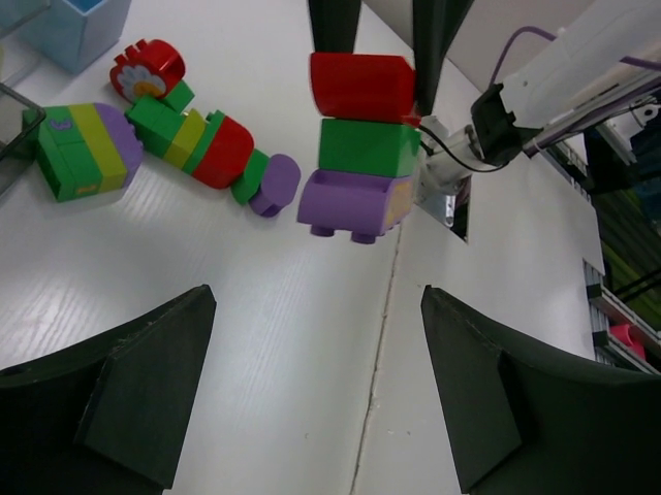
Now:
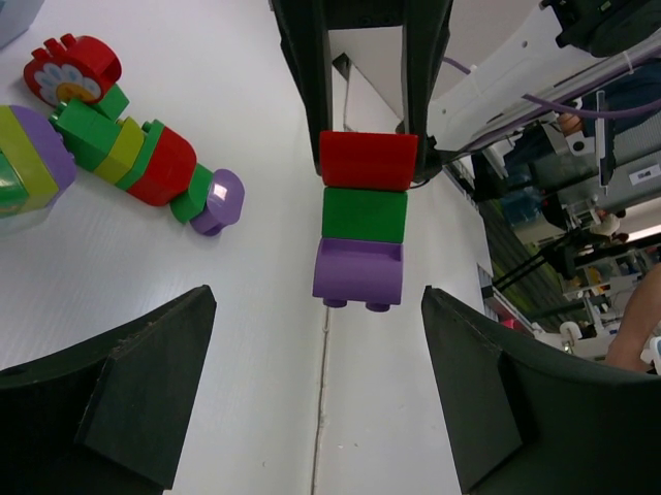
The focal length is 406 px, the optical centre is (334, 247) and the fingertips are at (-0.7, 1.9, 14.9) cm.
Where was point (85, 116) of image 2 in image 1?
[153, 108]
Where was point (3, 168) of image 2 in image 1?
[83, 153]
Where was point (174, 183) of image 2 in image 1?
[230, 166]
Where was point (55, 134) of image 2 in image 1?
[127, 125]
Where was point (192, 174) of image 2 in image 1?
[249, 158]
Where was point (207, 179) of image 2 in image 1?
[263, 163]
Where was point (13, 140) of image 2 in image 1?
[93, 130]
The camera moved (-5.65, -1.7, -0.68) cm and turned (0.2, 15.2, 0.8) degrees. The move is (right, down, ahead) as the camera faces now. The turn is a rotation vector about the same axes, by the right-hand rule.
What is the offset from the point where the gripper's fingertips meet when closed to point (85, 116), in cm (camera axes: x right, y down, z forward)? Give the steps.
In image 1: (153, 108)
Lens distortion: small
With the camera's turn undone = (153, 108) rotated by (-0.2, -15.2, -0.8) degrees = (0, 89)
Disparity in x = 0 − 85 = -85 px
Pixels from centre = 0 − 334 = -334 px
Depth = (focal length × move right − pixels from centre × move ahead) ÷ disparity = (406 × (-5.65) − (-334) × (-0.68)) ÷ (-85) = (-2293.9 − 227.12) ÷ (-85) = -2521.02 ÷ (-85) = 29.7 cm
Right of the camera ≈ -18.5 cm
Down from the camera ≈ -9.8 cm
From the fingertips = (right, down, depth) − fingertips = (-18.5, -9.8, 29.7) − (-0.7, 1.9, 14.9) = (-17.8, -11.7, 14.8) cm
Would closing now pinch that exact spot? no
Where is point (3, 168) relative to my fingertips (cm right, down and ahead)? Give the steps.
In image 1: (83, 153)
Lens distortion: small
With the camera's turn undone = (83, 153) rotated by (-0.2, -15.2, -0.8) degrees = (-102, 137)
Disparity in x = -102 − 3 = -105 px
Pixels from centre = -102 − 334 = -436 px
Depth = (focal length × move right − pixels from centre × move ahead) ÷ disparity = (406 × (-5.65) − (-436) × (-0.68)) ÷ (-105) = (-2293.9 − 296.48) ÷ (-105) = -2590.38 ÷ (-105) = 24.7 cm
Right of the camera ≈ -20.4 cm
Down from the camera ≈ -4.9 cm
From the fingertips = (right, down, depth) − fingertips = (-20.4, -4.9, 24.7) − (-0.7, 1.9, 14.9) = (-19.7, -6.8, 9.8) cm
Would closing now pinch that exact spot? no
